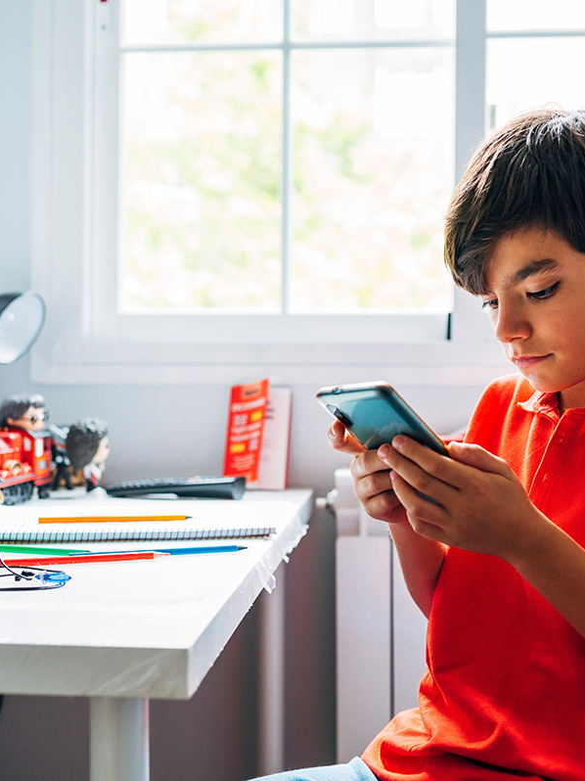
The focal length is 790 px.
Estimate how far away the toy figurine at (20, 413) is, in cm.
122.6
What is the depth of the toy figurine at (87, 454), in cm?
126.4
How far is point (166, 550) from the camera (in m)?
0.83
